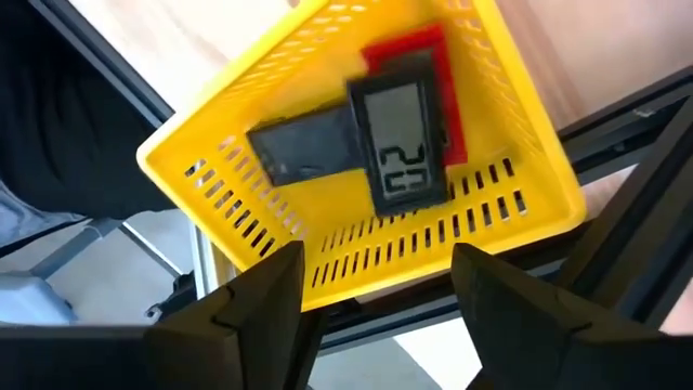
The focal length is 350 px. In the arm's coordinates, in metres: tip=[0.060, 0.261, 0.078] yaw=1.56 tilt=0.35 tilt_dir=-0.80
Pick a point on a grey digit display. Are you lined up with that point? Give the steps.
Grey digit display: pixel (393, 104)
Spot straight below the gripper: (405, 166)
Gap right in the image: about -0.007 m
Gap up in the image: about 0.027 m
Image right, in the arm's axes = (cos(yaw), sin(yaw)) = (cos(1.56), sin(1.56)) = (0.011, 1.000)
Image up, in the arm's axes = (-sin(yaw), cos(yaw)) = (-1.000, 0.011)
Move = gap right * image right + gap up * image up = -0.007 * (0.011, 1.000) + 0.027 * (-1.000, 0.011) = (-0.027, -0.007) m
Target = tip + move = (0.060, 0.261) + (-0.027, -0.007) = (0.033, 0.254) m
Distance to move = sqrt((-0.027)^2 + (-0.007)^2) = 0.028 m
Lined up (within 0.02 m)? 0.028 >= 0.02, so no
